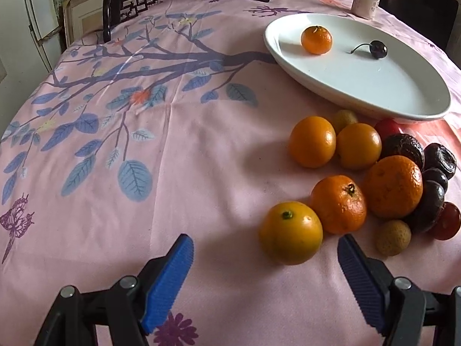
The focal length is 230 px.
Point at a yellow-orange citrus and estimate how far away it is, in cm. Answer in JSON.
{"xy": [290, 232], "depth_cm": 11.3}
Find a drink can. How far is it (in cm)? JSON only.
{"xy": [367, 1], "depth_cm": 39.9}
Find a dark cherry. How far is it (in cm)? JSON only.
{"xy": [378, 48], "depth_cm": 26.9}
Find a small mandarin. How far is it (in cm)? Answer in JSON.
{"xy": [316, 40], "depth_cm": 24.1}
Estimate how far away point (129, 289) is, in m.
0.064
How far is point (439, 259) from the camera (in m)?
0.132
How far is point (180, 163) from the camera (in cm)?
16.6
